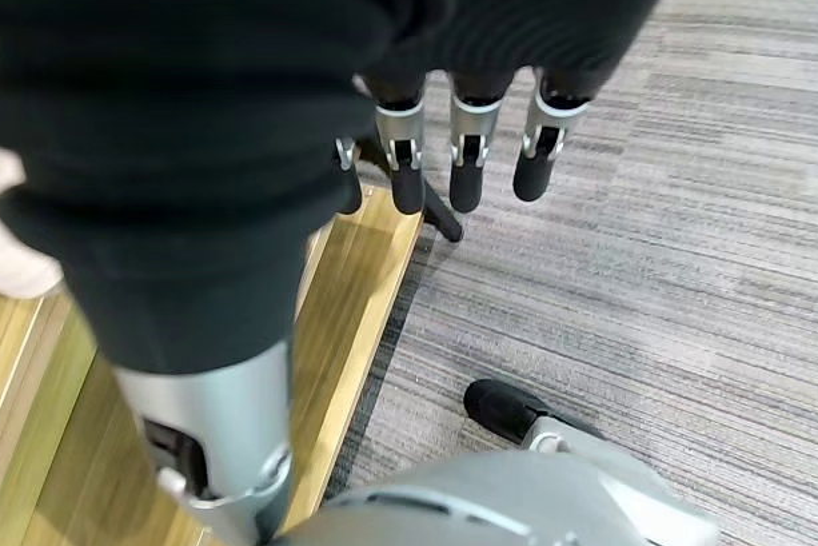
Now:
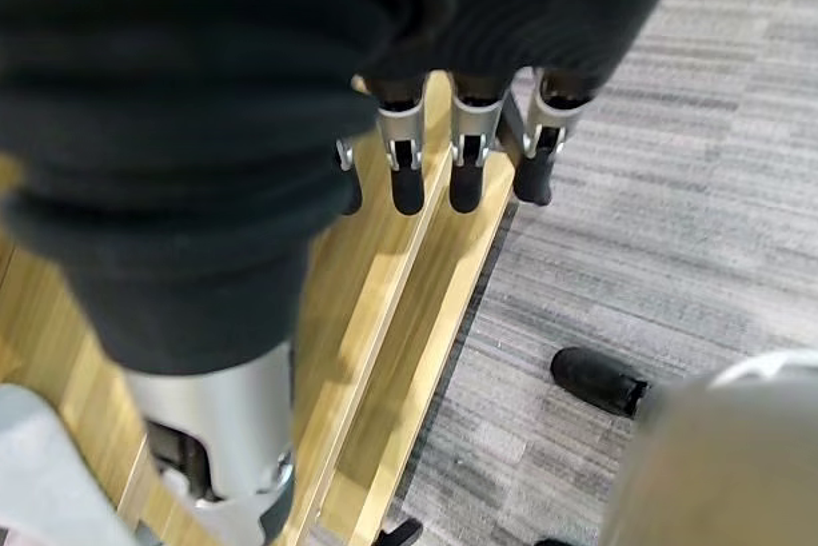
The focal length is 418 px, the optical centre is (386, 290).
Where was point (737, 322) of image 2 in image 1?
[627, 350]
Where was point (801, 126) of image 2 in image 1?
[677, 168]
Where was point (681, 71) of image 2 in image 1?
hidden
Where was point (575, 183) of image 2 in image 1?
[485, 220]
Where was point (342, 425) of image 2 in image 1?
hidden
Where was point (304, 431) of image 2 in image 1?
hidden
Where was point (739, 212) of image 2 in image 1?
[626, 248]
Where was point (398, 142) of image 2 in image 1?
on the gripper
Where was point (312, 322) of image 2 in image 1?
hidden
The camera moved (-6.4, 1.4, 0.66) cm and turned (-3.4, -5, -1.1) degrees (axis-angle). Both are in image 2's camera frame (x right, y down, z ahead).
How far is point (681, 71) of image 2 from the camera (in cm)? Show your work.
Match in image 1: hidden, so can't triangulate
Depth by eye ≈ 53.3 cm
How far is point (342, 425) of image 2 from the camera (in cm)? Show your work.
Match in image 1: hidden, so can't triangulate
Depth by eye ≈ 34.3 cm
